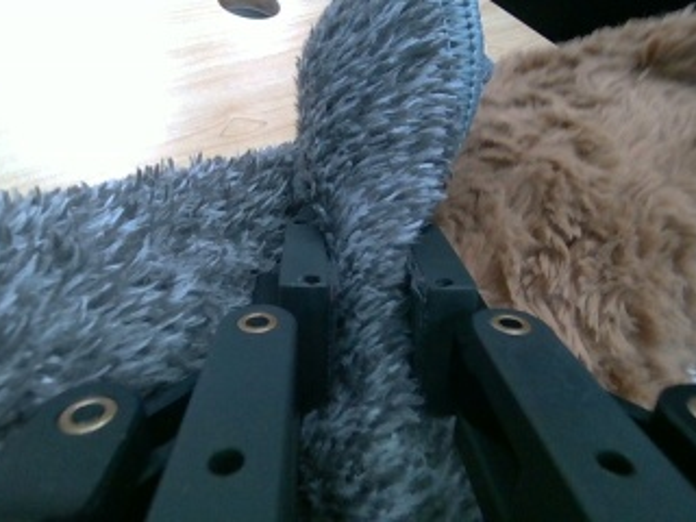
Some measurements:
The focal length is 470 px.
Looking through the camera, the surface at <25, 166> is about 0.231 meters away.
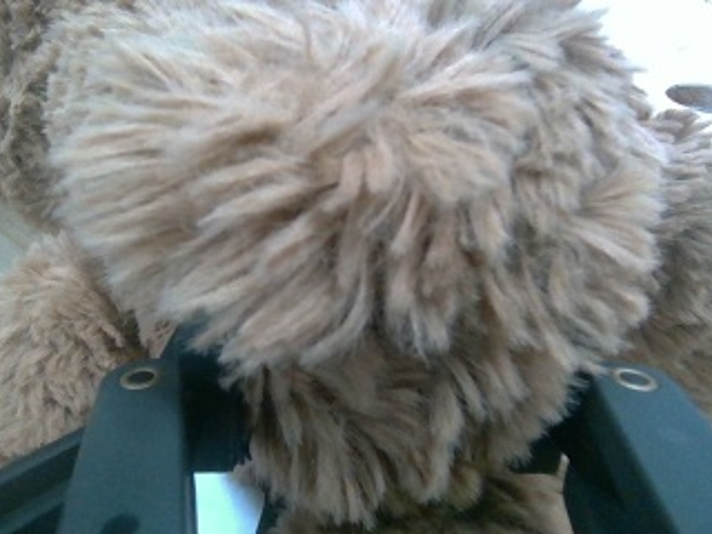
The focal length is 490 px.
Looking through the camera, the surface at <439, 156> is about 0.063 meters away.
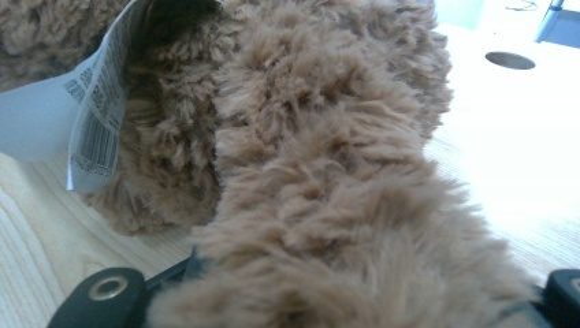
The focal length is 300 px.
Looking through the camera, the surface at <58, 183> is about 0.181 meters away.
